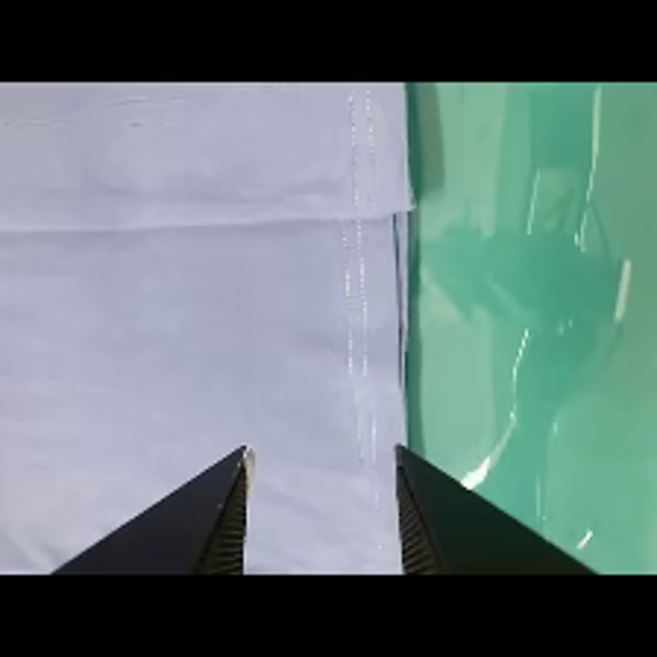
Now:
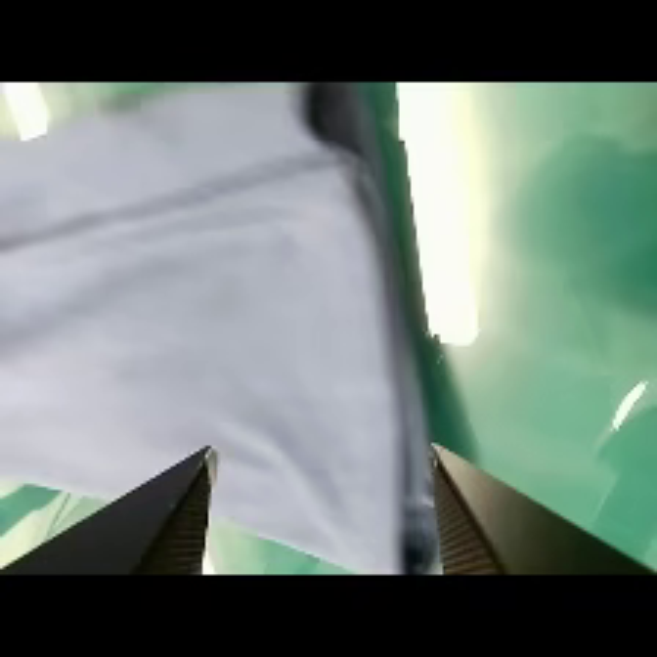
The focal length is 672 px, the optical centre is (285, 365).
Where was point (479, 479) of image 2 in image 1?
on the gripper
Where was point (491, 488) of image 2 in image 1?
on the gripper
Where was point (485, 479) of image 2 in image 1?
on the gripper
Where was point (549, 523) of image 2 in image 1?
on the gripper
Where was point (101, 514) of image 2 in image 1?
on the gripper
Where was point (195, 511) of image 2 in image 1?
on the gripper
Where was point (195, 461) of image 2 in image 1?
on the gripper
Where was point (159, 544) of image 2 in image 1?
on the gripper
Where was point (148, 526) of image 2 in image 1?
on the gripper
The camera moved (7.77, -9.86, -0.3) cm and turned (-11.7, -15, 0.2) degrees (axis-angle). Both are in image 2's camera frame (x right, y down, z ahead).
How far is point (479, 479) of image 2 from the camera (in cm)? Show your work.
In image 1: it moves with the camera, so can't triangulate
Depth by eye ≈ 14.5 cm
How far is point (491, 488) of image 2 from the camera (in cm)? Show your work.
In image 1: it moves with the camera, so can't triangulate
Depth by eye ≈ 14.0 cm
